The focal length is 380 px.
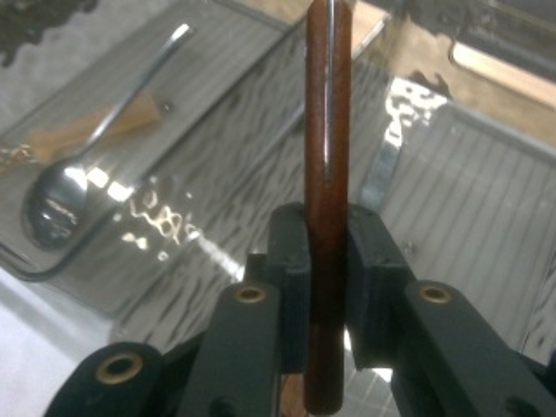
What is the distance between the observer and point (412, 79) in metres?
0.284

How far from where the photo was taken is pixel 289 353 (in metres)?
0.069

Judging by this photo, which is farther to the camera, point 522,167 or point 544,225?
point 522,167

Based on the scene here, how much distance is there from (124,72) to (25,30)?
2.52 inches

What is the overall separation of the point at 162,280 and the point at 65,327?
0.053 m

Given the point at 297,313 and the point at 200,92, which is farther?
the point at 200,92

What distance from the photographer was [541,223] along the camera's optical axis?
233mm

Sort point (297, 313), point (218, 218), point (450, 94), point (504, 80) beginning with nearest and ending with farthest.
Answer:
point (297, 313), point (218, 218), point (504, 80), point (450, 94)

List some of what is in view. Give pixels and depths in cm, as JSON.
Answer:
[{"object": "slim dark-brown wooden stick", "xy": [325, 131], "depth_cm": 7.7}]

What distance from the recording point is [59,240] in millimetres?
216

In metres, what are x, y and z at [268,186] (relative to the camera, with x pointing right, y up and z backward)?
(-0.006, 0.014, -0.240)

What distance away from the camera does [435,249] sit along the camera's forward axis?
224 millimetres

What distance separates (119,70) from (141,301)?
177mm

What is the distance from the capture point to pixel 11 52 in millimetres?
232

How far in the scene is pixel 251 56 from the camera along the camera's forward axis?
0.295 metres

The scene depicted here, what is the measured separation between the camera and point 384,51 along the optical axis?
9.44 inches

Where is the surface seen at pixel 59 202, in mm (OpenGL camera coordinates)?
(-128, 4, -224)
